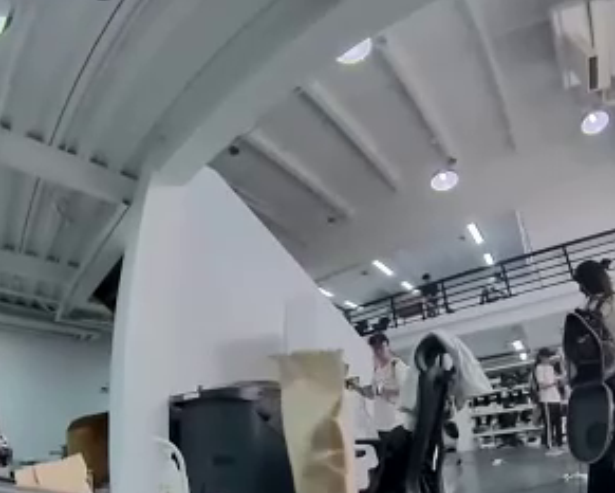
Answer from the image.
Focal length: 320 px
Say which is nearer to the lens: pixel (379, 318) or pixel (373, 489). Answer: pixel (373, 489)
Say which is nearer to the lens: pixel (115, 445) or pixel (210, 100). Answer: pixel (115, 445)
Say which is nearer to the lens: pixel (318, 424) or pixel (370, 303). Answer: pixel (318, 424)
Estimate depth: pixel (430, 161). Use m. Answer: 6.65 metres
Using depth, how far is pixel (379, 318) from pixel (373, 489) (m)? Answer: 6.38 metres
